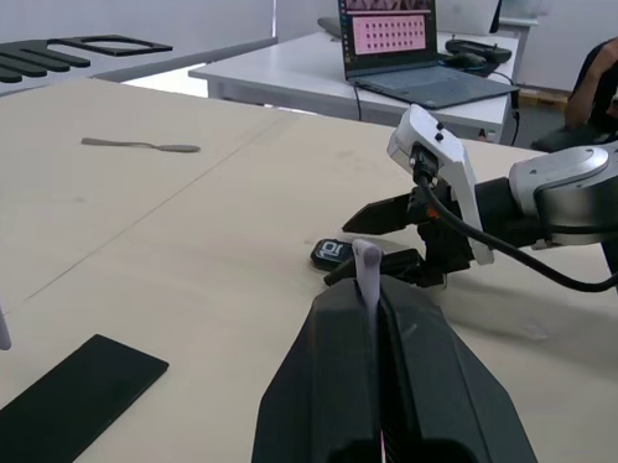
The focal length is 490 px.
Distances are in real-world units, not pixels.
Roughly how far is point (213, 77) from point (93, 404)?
1.005 meters

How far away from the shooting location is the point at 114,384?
0.276 m

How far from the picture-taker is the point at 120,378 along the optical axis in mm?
280

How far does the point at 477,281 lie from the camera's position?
14.92 inches

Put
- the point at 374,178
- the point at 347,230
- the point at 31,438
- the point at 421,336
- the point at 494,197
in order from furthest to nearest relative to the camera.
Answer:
the point at 374,178 → the point at 347,230 → the point at 494,197 → the point at 31,438 → the point at 421,336

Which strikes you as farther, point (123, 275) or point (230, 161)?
point (230, 161)

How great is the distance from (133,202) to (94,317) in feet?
0.560

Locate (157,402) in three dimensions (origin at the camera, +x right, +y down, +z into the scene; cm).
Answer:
(-8.4, 9.5, 27.0)

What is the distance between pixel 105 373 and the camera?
283 millimetres

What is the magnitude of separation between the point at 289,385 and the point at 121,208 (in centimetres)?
42.9

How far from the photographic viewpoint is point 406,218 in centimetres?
38.6

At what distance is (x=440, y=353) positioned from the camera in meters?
0.070

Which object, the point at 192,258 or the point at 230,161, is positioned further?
the point at 230,161

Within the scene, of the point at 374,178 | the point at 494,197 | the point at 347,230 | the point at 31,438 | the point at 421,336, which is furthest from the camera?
the point at 374,178

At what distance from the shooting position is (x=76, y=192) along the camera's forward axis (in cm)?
48.8

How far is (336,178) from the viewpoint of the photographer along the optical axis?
54.2cm

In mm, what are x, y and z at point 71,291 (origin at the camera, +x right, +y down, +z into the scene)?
(-170, 43, 352)

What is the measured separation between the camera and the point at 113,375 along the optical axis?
281 mm

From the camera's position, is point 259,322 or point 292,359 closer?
point 292,359

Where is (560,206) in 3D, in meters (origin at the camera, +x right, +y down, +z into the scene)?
(0.159, -0.016, 0.300)

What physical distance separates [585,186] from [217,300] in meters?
0.254

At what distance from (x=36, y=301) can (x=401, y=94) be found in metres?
0.905

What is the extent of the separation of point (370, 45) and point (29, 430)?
1.177m
